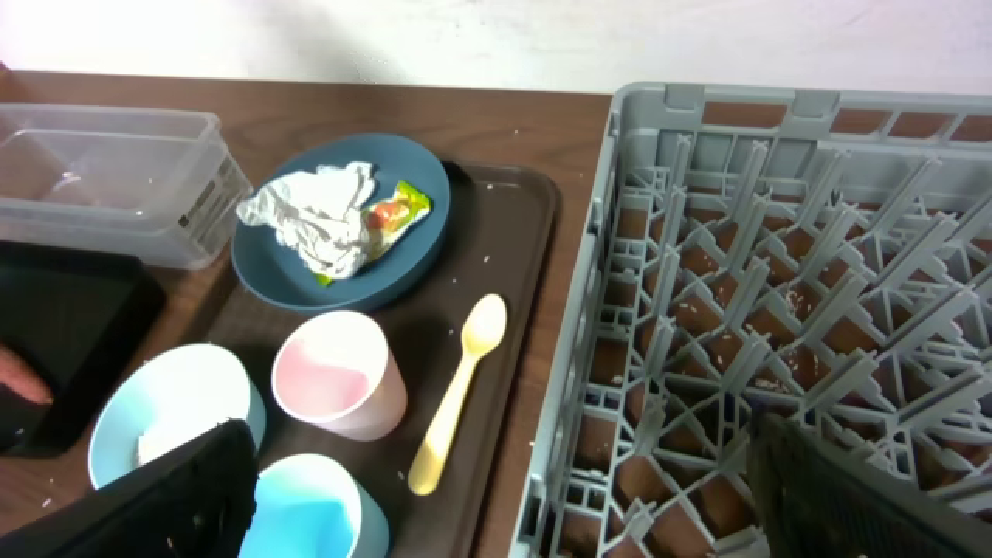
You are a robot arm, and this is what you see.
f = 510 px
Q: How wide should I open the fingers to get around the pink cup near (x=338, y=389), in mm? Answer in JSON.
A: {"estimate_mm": 90}
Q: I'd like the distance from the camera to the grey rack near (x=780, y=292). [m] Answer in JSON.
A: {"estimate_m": 0.382}
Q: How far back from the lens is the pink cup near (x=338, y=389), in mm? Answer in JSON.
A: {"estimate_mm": 363}
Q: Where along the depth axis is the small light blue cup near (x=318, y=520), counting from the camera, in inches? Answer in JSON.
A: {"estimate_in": 13.2}
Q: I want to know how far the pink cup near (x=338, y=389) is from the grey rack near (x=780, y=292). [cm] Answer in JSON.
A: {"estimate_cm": 33.9}
